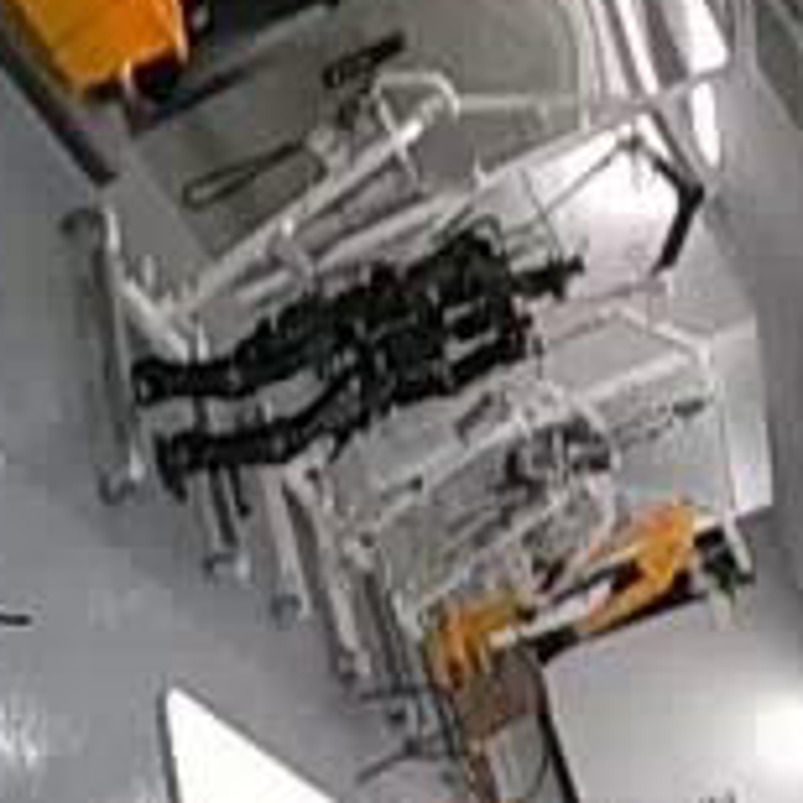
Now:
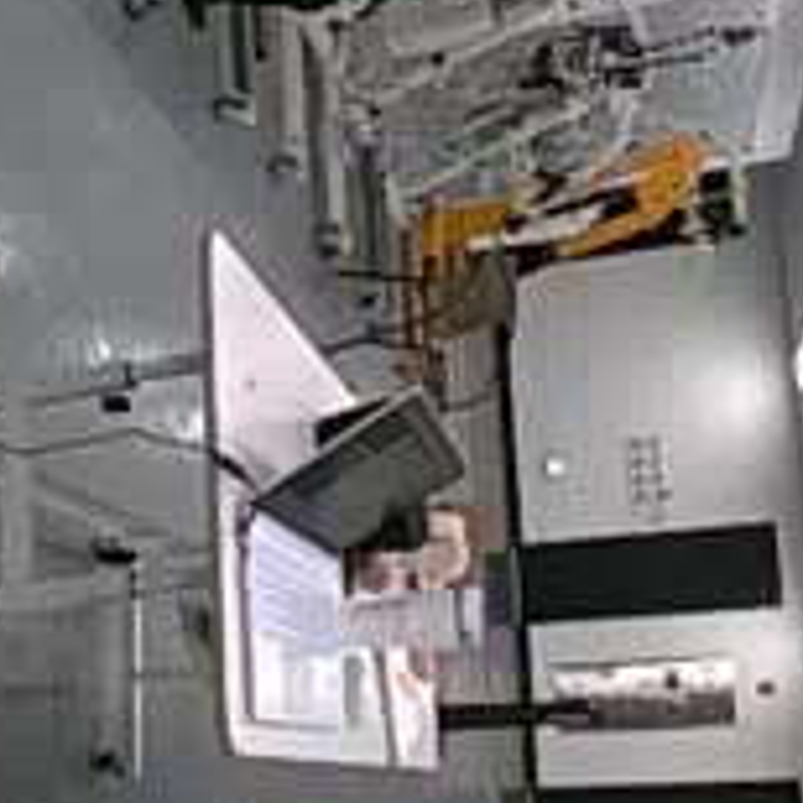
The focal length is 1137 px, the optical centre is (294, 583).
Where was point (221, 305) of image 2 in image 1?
[189, 775]
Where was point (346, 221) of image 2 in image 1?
[360, 645]
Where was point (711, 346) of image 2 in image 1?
[758, 690]
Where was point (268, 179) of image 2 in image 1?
[272, 622]
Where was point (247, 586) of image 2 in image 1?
out of view
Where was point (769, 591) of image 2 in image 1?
out of view
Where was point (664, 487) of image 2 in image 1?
out of view
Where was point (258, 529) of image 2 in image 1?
out of view
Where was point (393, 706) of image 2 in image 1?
out of view
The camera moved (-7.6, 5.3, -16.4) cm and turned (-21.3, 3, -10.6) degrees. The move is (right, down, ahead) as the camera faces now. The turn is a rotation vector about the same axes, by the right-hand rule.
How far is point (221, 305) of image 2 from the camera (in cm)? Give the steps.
Match in image 1: (189, 775)
Lens distortion: small
Without the rotation = (189, 775) rotated by (21.3, -3, 10.6) degrees = (133, 320)
Shift in x = 133 - 221 = -88 px
Pixels from centre = 133 - 294 = -161 px
Depth = (focal length · move right - pixels from centre · move ahead) / shift = (1137 · (-7.6) - (-161) · (-16.4)) / (-88) = (-8641.2 - 2640.4) / (-88) = -11281.6 / (-88) = 128.2 cm
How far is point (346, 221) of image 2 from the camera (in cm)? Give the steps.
Match in image 1: (360, 645)
Lens distortion: small
Without the rotation = (360, 645) rotated by (21.3, -3, 10.6) degrees = (329, 219)
Shift in x = 329 - 346 = -17 px
Pixels from centre = 329 - 294 = 35 px
Depth = (focal length · move right - pixels from centre · move ahead) / shift = (1137 · (-7.6) - 35 · (-16.4)) / (-17) = (-8641.2 - (-574)) / (-17) = -8067.2 / (-17) = 474.5 cm
